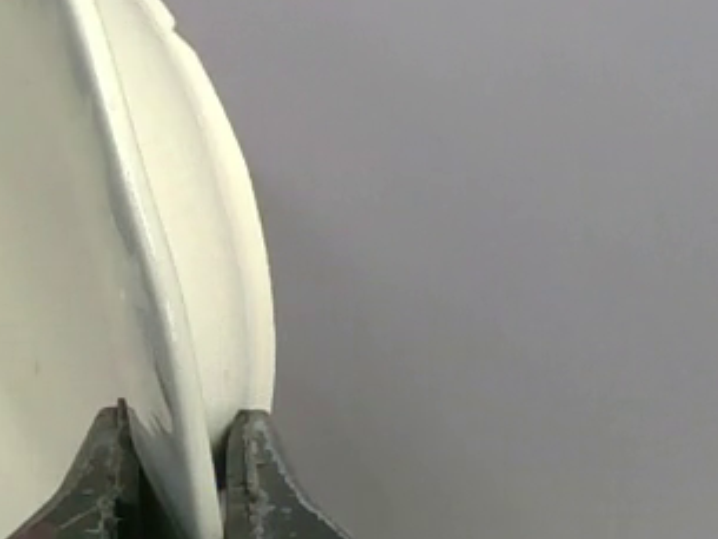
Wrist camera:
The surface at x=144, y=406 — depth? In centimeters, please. Somewhere near 12.0 cm.
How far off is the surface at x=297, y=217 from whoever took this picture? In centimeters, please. I'd say 44.5 cm.
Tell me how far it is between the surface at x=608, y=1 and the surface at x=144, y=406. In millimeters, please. approx 247 mm
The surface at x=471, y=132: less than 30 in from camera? Yes.
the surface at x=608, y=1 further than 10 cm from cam Yes.
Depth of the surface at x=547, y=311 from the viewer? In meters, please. Close to 0.374 m.
